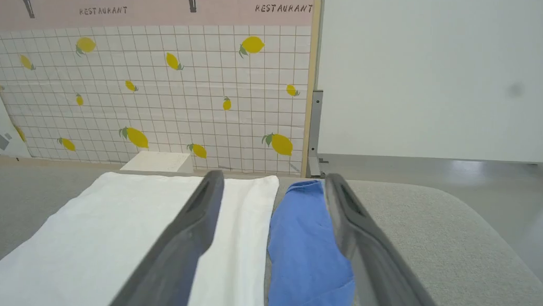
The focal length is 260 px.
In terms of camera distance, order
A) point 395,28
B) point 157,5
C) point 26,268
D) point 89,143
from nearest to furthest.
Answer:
1. point 26,268
2. point 157,5
3. point 395,28
4. point 89,143

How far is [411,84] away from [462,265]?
0.866 m

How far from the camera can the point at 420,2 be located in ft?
2.950

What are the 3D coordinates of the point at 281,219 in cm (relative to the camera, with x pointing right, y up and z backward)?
(1.6, -9.6, -37.3)

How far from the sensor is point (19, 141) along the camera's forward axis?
112.1 cm

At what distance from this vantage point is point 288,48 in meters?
0.842

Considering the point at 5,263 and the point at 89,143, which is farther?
the point at 89,143

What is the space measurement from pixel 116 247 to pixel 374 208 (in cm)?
39.1

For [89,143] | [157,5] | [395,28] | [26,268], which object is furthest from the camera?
[89,143]

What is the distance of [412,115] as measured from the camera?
3.569 feet

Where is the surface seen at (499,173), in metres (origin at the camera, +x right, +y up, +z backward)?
(1.073, -0.097, -1.206)

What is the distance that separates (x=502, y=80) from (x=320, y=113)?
2.316ft

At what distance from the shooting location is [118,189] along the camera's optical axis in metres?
0.455

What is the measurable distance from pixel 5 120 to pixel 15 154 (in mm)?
187

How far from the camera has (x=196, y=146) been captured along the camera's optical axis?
104.3 centimetres

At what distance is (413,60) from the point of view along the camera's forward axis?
98.8 centimetres

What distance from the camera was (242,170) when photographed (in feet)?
3.522

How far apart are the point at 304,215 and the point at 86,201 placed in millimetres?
361

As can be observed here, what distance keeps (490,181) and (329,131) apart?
2.460ft

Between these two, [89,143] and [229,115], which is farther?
[89,143]

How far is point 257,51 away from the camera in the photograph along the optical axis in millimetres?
854

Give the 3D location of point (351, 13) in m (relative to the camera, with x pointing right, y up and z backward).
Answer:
(0.289, 0.501, -0.932)

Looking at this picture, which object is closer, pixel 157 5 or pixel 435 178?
pixel 157 5
